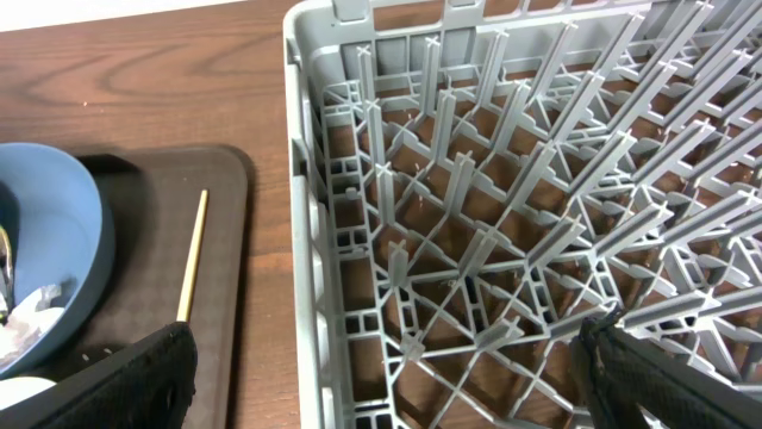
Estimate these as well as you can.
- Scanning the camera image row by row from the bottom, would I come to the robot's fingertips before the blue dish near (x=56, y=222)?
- yes
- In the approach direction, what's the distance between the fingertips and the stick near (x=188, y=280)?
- 187mm
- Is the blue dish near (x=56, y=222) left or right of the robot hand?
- left
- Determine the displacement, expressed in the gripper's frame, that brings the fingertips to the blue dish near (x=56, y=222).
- left 283mm / down 76mm / forward 228mm
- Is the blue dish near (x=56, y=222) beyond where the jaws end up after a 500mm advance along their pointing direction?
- no
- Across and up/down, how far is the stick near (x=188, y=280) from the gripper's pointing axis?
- left 154mm / down 108mm
